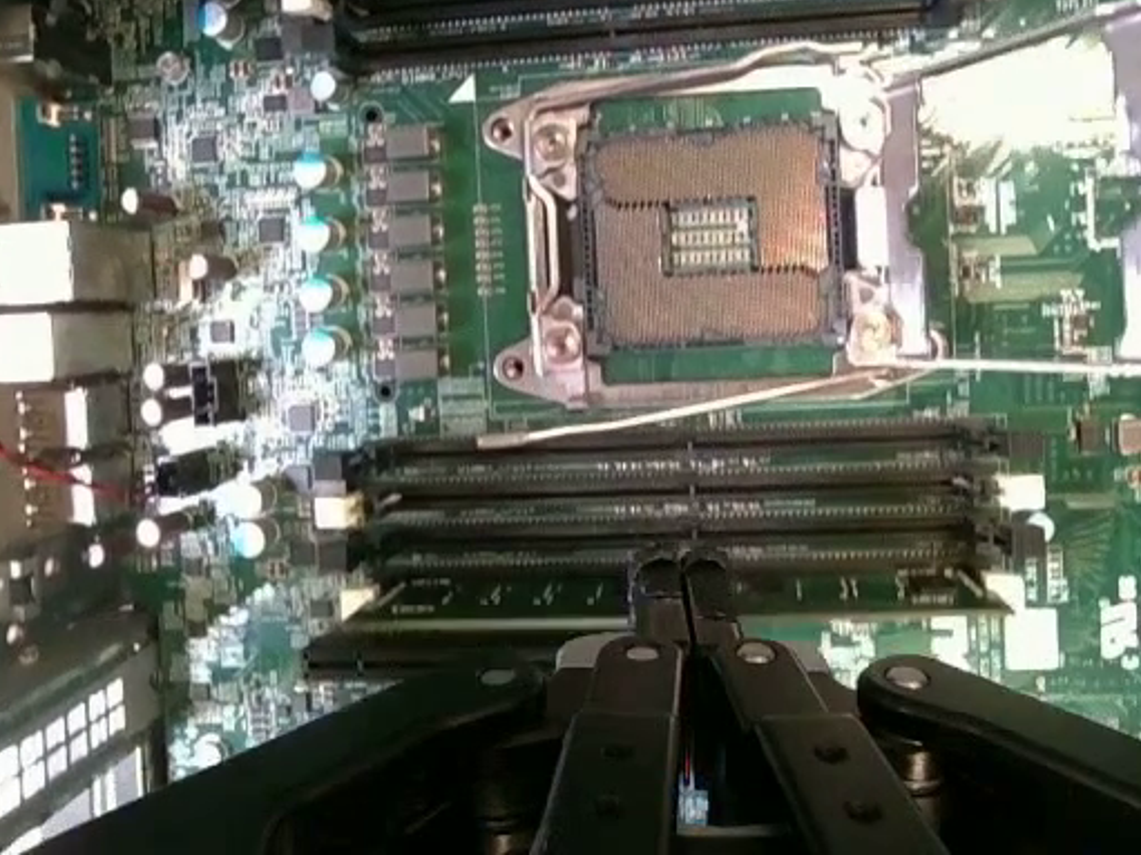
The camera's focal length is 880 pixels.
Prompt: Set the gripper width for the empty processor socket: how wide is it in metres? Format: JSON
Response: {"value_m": 0.057}

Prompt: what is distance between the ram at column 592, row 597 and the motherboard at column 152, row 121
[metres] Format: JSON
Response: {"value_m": 0.157}

